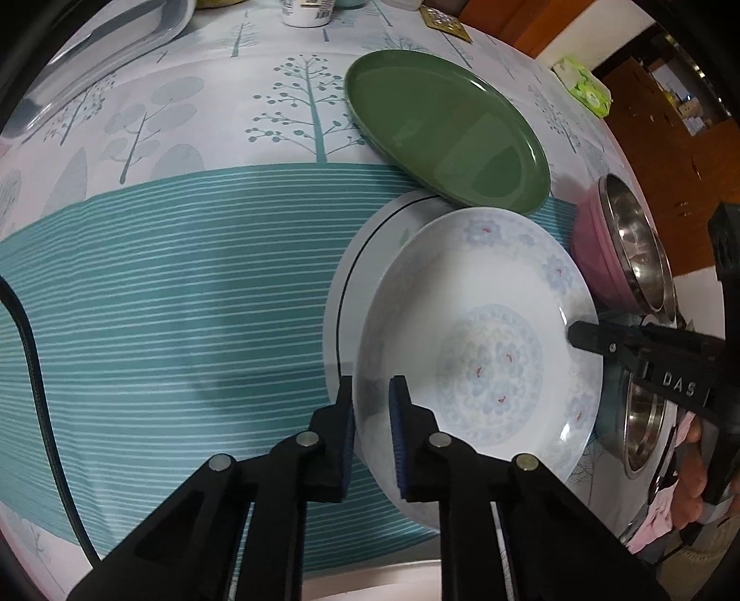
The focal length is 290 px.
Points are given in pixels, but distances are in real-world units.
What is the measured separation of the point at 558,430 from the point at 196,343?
8.77 inches

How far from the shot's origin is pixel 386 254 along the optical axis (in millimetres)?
146

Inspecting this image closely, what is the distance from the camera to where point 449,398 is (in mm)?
141

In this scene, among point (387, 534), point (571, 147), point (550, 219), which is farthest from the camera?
point (571, 147)

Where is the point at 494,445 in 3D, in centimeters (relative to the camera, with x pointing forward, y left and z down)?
(14.5, -7.5, 7.9)

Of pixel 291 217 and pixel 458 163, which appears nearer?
pixel 291 217

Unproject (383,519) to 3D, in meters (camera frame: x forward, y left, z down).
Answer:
(0.122, -0.008, 0.109)

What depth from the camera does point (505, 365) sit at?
0.153 meters

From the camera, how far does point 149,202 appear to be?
0.114 metres

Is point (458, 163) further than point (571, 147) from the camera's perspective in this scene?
No

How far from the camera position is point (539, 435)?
0.153m

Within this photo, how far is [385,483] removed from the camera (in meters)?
0.112

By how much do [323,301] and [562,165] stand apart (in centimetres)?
29.7

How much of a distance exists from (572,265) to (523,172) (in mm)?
93

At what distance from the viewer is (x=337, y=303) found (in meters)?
0.135

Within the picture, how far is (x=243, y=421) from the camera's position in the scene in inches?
4.48

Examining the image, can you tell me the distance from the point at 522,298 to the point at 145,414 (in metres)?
0.218

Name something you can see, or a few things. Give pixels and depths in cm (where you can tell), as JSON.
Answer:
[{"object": "black ring", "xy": [366, 260]}, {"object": "green plate", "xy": [443, 124], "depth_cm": 17.3}]
